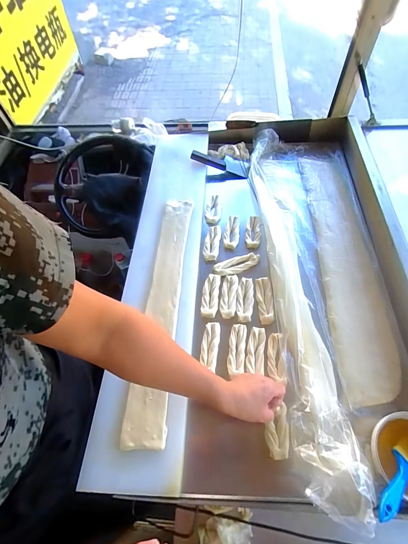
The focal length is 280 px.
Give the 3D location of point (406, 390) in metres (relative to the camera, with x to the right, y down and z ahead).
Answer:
(0.388, 0.225, 0.512)

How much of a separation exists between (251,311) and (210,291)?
0.108 meters

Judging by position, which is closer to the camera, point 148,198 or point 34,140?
point 148,198

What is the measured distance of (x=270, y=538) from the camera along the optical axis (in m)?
0.472

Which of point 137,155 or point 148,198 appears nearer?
point 148,198

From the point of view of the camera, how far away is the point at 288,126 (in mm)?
948

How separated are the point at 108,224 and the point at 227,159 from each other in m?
0.453

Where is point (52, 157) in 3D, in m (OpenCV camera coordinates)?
(-0.667, -0.506, 1.252)

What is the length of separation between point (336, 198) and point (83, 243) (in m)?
1.114

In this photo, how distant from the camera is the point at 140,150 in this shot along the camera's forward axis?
994mm

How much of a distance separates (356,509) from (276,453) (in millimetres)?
134

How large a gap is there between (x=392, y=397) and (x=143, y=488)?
0.479 metres

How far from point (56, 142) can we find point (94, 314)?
48.10 inches

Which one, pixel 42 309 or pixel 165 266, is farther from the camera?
pixel 165 266

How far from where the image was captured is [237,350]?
58.4 cm

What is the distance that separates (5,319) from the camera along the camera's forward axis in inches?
9.49

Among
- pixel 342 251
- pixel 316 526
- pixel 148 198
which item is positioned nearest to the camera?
pixel 316 526

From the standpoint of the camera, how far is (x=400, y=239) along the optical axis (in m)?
0.610

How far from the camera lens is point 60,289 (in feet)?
0.901

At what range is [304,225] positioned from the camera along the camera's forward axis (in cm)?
74.3

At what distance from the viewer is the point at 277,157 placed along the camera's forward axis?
93.6cm

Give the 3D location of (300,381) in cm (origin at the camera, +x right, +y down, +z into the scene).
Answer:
(18.9, 21.1, 53.0)

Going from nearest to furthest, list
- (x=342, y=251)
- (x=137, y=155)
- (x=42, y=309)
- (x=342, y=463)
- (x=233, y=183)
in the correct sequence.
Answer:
1. (x=42, y=309)
2. (x=342, y=463)
3. (x=342, y=251)
4. (x=233, y=183)
5. (x=137, y=155)
